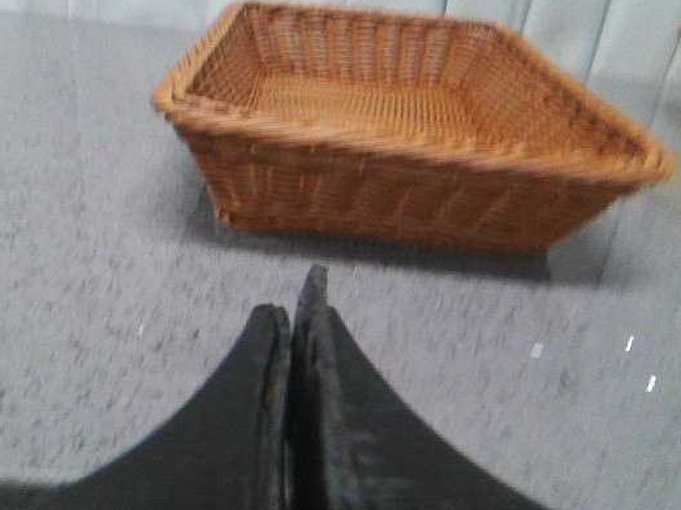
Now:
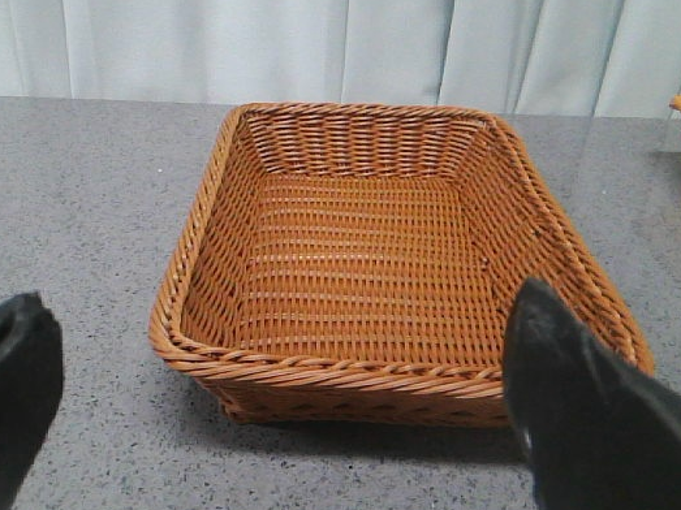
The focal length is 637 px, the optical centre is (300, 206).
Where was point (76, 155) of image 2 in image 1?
[70, 52]
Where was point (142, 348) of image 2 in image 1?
[134, 175]
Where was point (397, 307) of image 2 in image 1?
hidden
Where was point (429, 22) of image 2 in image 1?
out of view
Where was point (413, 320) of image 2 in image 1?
hidden
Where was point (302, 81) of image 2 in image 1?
hidden
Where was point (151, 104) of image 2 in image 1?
[149, 28]
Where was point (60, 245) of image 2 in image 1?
[51, 104]
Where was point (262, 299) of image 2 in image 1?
hidden
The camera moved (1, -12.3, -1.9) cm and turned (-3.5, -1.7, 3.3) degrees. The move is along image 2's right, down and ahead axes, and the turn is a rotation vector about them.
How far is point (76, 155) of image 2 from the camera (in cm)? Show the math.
Same point in image 1: (70, 52)
Lens distortion: small
With the camera's turn undone = (70, 52) rotated by (3.5, 1.7, -3.3) degrees = (78, 25)
Disparity in y = 25 − 155 = -130 px
Pixels from centre = 25 − 206 = -181 px
Depth = (focal length × move down − pixels from centre × move ahead) ÷ disparity = (637 × (-12.3) − (-181) × (-1.9)) ÷ (-130) = (-7835.1 − 343.9) ÷ (-130) = -8179 ÷ (-130) = 62.9 cm
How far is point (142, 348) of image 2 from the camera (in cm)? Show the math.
Same point in image 1: (134, 175)
Lens distortion: small
With the camera's turn undone = (134, 175) rotated by (3.5, 1.7, -3.3) degrees = (151, 145)
Disparity in y = 145 − 348 = -203 px
Pixels from centre = 145 − 206 = -61 px
Depth = (focal length × move down − pixels from centre × move ahead) ÷ disparity = (637 × (-12.3) − (-61) × (-1.9)) ÷ (-203) = (-7835.1 − 115.9) ÷ (-203) = -7951 ÷ (-203) = 39.2 cm
